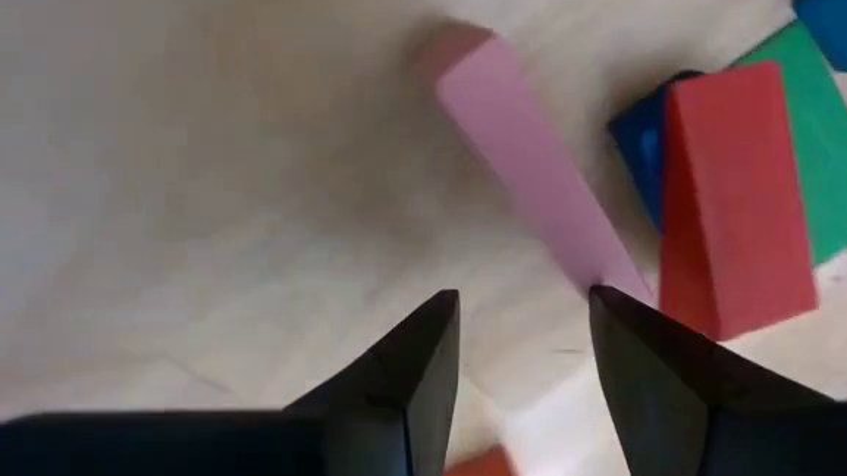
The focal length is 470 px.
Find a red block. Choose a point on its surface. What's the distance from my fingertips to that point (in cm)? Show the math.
Where the fingertips would meet: pixel (518, 305), depth ≈ 10.9 cm
Red block: pixel (739, 287), depth ≈ 10.8 cm
Forward = object depth - fingertip depth = 10.8 - 10.9 = -0.1 cm
Right of the fingertips ≈ 5.0 cm
Down from the fingertips ≈ -0.4 cm
Total distance = √(forward² + right² + down²) = √((-0.1)² + 5.0² + (-0.4)²) = 5.0 cm
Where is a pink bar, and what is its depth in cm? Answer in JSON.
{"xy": [471, 68], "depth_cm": 9.0}
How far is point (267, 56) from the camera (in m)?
0.09
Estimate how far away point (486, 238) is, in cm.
12.2
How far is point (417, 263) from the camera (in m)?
0.12
